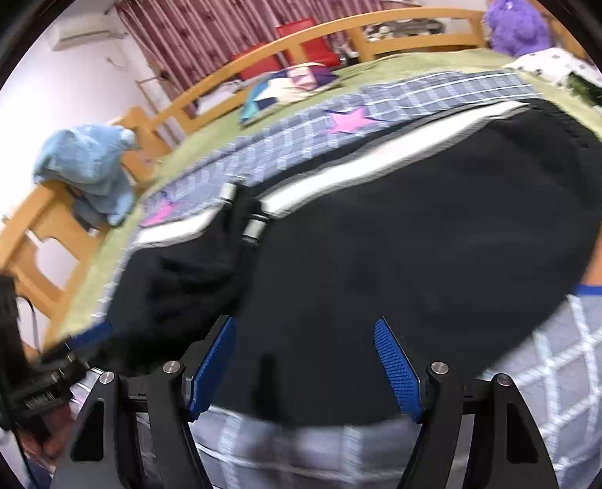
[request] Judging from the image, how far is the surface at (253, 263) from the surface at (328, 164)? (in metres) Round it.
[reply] 0.14
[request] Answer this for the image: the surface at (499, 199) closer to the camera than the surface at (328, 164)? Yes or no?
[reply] Yes.
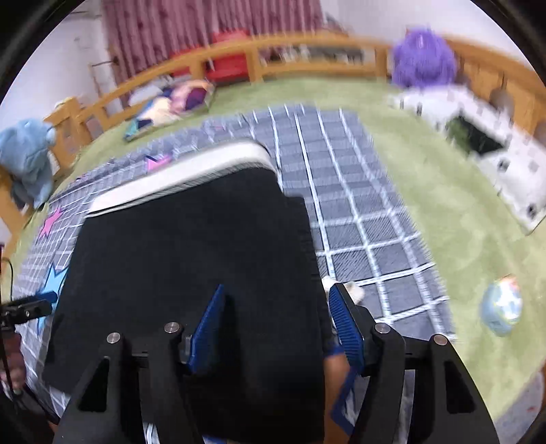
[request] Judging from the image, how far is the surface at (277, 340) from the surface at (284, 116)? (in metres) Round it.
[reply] 0.50
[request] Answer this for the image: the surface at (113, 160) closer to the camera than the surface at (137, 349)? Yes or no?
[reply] No.
